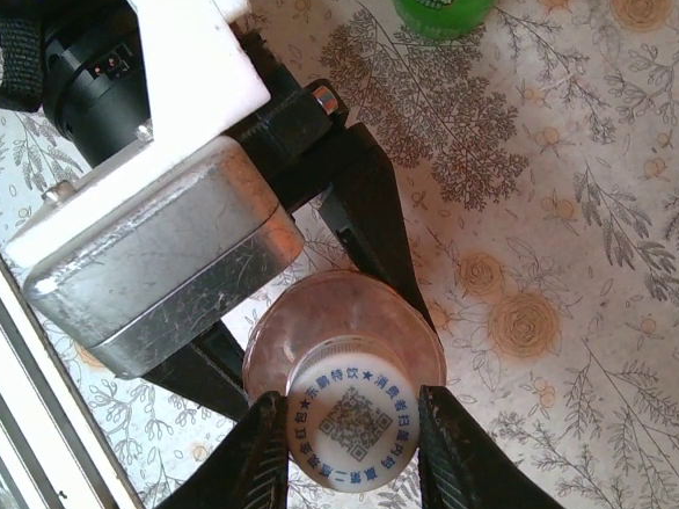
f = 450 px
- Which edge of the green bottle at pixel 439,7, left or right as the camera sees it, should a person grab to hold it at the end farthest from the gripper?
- Right.
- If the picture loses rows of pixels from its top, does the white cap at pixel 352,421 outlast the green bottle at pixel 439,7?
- Yes.
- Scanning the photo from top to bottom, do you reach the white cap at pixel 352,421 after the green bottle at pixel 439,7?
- Yes.
